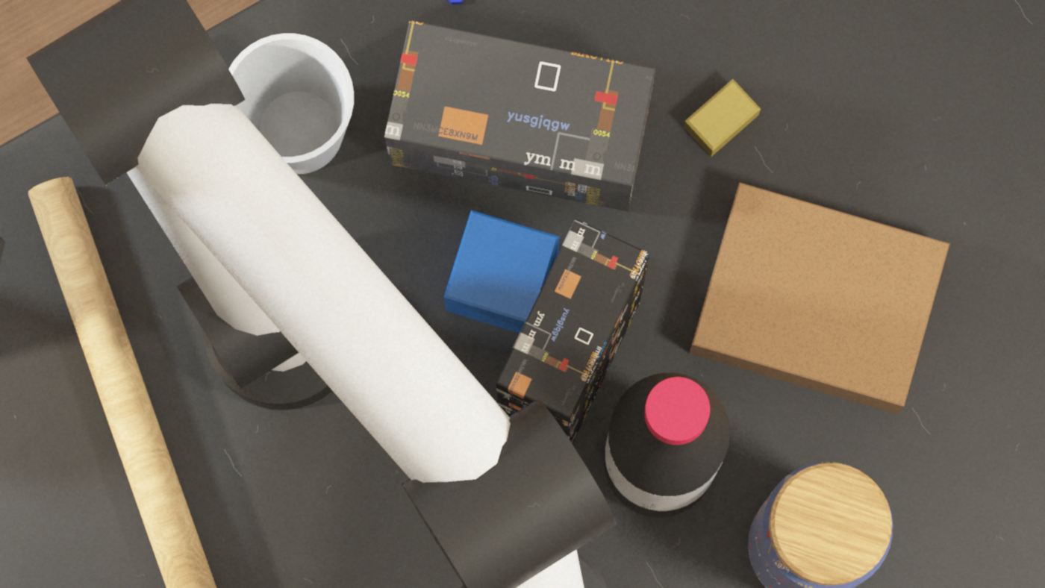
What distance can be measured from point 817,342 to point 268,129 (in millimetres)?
323

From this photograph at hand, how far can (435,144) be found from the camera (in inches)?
65.84

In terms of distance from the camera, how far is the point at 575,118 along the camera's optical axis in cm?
167.4

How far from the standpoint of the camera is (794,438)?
1.721m

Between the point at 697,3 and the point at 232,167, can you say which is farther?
the point at 697,3

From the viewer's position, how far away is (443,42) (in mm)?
1681

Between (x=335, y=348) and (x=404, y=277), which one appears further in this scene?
(x=404, y=277)

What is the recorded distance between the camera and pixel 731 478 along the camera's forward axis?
5.636 feet

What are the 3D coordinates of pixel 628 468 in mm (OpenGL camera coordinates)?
(52, -87, -1575)

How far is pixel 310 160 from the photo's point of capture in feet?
5.501

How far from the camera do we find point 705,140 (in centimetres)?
172.9

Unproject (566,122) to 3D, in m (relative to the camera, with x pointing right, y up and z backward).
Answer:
(0.023, 0.090, -1.674)

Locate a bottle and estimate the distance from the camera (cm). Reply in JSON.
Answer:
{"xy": [665, 444], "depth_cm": 151.4}

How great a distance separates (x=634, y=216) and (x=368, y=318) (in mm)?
461

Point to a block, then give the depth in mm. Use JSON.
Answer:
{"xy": [722, 118], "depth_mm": 1730}

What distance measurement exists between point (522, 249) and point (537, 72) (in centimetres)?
9.4

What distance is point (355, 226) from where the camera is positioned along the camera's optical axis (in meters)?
1.741

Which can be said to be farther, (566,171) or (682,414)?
(566,171)

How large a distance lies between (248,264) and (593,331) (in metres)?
0.307
